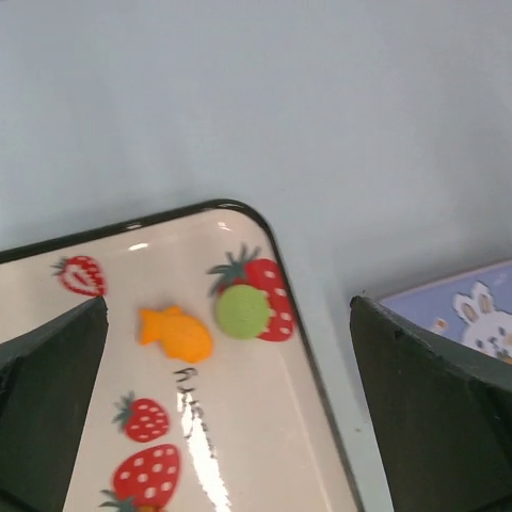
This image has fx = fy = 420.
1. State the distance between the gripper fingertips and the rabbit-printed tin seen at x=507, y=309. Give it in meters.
0.30
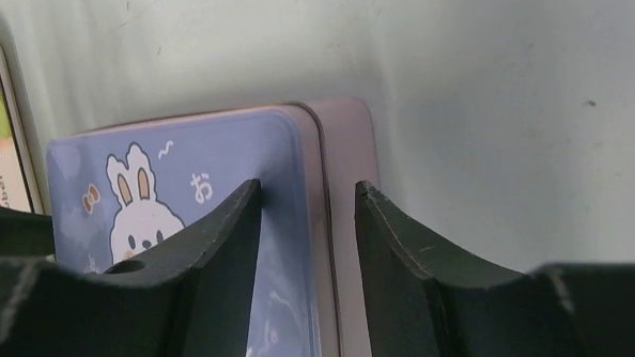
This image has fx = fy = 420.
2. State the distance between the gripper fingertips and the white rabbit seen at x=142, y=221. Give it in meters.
0.09
